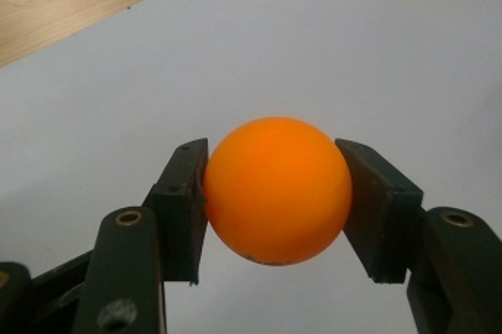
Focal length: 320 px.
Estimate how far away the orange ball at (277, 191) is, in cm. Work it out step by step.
True size ≈ 4.0 cm
Edges: (205, 191), (350, 191)
Size in the image = 350 - 205 = 145 px
Distance = focal length · true size / size in the image = 320 · 4.0 / 145 = 8.8 cm
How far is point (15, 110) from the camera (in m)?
0.251
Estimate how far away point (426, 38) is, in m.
0.343
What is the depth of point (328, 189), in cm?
8.4
